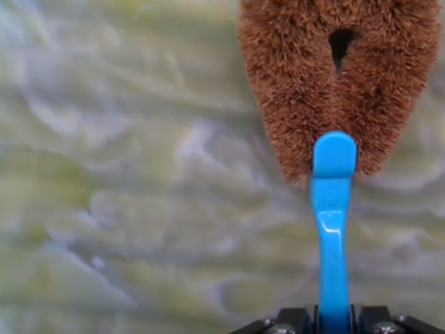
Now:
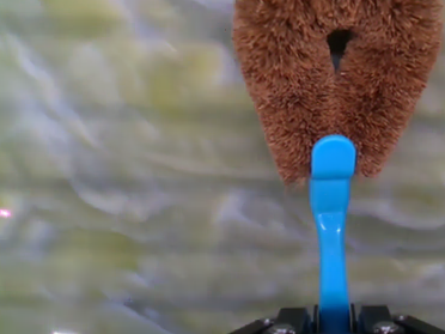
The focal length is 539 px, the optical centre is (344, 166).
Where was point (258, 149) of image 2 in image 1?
[225, 77]
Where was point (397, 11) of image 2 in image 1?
moved
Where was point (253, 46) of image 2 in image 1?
moved
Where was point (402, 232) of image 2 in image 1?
[371, 192]
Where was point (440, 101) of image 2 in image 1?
hidden
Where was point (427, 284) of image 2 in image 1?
[392, 256]
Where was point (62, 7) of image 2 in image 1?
out of view
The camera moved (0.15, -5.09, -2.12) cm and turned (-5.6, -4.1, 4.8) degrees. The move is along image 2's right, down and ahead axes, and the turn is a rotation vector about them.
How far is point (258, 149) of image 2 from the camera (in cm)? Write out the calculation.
Same point in image 1: (225, 77)
Lens distortion: small
With the camera's turn undone = (225, 77) rotated by (5.6, 4.1, -4.8) degrees = (254, 32)
Parallax in y = 32 - 149 = -117 px
Pixels from centre = 32 - 166 = -134 px
Depth = (focal length · move down - pixels from centre · move ahead) / parallax = (539 · (-5.09) - (-134) · (-2.12)) / (-117) = (-2743.51 - 284.08) / (-117) = -3027.59 / (-117) = 25.9 cm
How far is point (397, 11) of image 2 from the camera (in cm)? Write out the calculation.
Same point in image 1: it moved, so can't triangulate
Estimated depth ≈ 18.3 cm
